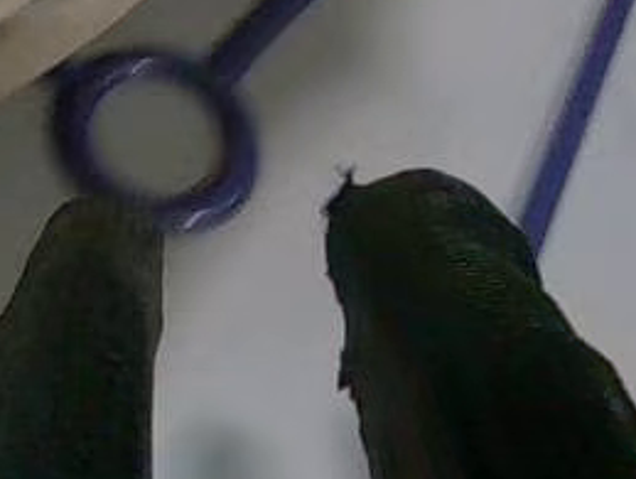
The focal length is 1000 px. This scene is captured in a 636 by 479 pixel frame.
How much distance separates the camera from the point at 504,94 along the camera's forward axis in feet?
0.831

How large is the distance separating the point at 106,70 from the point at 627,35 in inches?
5.90

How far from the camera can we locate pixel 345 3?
24.6 cm

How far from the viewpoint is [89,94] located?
0.205 m

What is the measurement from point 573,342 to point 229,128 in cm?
15.0

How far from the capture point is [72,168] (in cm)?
19.7

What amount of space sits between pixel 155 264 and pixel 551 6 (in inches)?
8.19

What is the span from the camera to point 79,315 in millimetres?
75

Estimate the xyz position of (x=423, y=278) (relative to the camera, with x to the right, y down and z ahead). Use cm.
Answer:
(0.8, 0.3, 8.1)

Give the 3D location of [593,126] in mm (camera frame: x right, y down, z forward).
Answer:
(68, -29, 261)

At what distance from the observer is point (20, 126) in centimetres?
19.6

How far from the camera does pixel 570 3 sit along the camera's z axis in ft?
0.912

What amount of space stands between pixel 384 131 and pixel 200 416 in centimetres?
8.3

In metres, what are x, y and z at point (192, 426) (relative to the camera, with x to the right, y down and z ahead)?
(-0.024, 0.034, 0.185)

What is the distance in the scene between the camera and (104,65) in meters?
0.209

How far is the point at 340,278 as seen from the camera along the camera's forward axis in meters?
0.098
